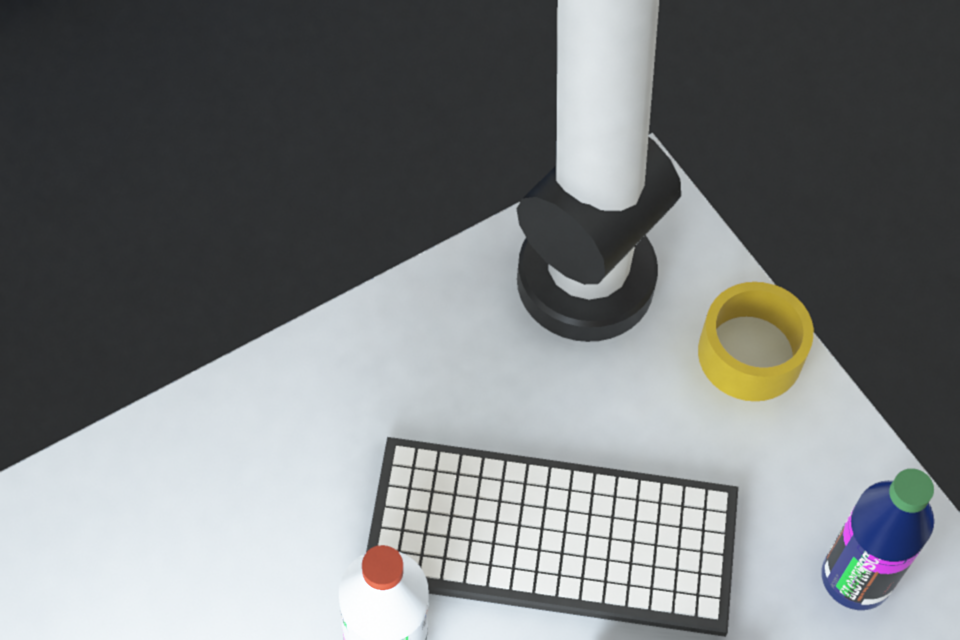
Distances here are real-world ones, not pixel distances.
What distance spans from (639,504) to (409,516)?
192 millimetres

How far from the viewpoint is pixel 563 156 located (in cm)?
137.3

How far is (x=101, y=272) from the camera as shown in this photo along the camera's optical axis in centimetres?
232.0

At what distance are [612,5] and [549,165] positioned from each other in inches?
48.37

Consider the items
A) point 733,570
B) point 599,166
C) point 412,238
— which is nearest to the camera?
point 599,166

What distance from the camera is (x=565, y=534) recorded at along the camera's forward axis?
144.3 cm

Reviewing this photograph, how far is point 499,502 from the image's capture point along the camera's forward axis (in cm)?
145.4

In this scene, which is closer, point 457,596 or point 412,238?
point 457,596

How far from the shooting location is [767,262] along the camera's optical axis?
236.2 centimetres

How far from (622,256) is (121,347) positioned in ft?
3.36

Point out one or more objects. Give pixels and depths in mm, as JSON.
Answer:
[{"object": "keyboard", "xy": [560, 535], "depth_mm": 1439}]

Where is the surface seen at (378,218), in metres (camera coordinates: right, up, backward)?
(-0.139, 0.139, -2.376)

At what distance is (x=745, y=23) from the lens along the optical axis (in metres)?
2.56

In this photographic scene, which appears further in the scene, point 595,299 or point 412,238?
point 412,238

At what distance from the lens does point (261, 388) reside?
1.51 meters

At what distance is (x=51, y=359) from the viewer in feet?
7.40

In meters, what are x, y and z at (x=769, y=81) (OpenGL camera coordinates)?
(0.418, 0.344, -2.509)

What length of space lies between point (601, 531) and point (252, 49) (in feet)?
4.20
